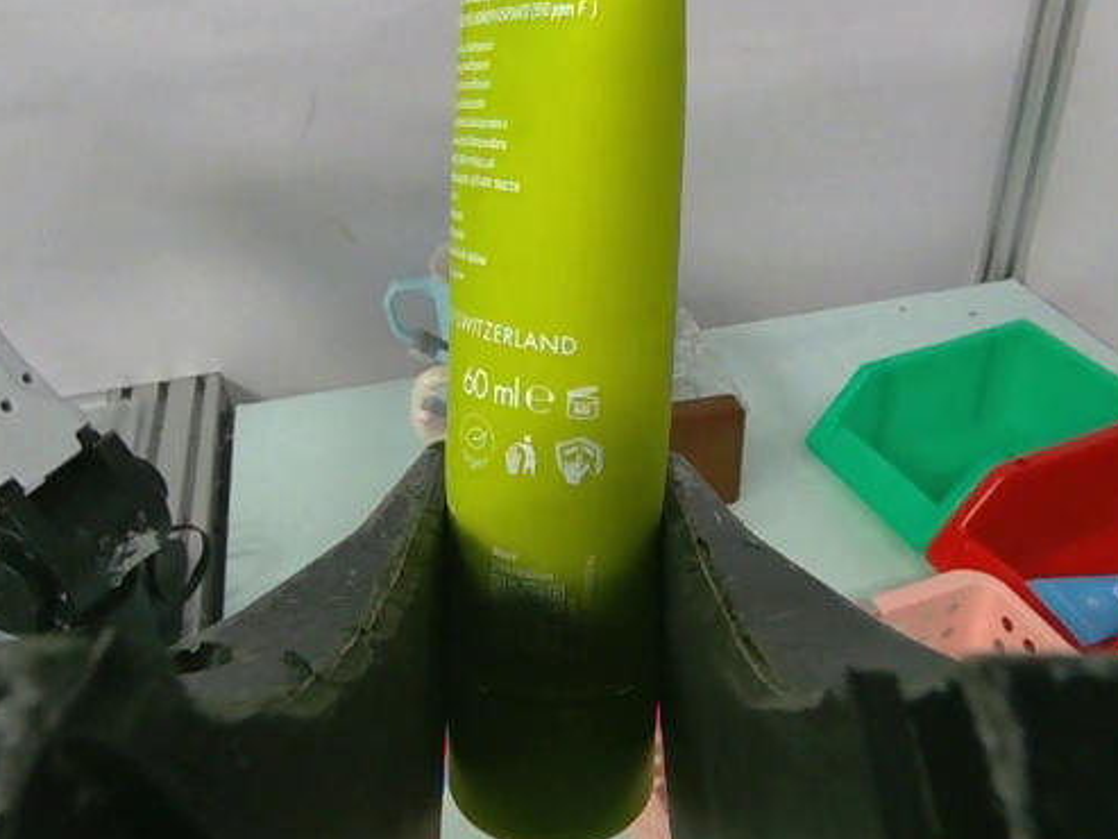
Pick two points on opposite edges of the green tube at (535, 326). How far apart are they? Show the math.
True span: about 2.4 cm
Edges: (455, 323), (672, 333)
Span in pixels = sqrt((672 - 455)^2 + (333 - 323)^2) = 217 px
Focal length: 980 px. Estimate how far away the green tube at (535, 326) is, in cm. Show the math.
Distance from the camera = focal length * true span / span in pixels = 980 * 2.4 / 217 = 10.8 cm
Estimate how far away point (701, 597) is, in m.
0.09
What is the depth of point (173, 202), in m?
0.74
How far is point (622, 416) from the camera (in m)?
0.11
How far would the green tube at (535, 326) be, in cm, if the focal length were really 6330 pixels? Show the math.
Distance from the camera = focal length * true span / span in pixels = 6330 * 2.4 / 217 = 70.0 cm
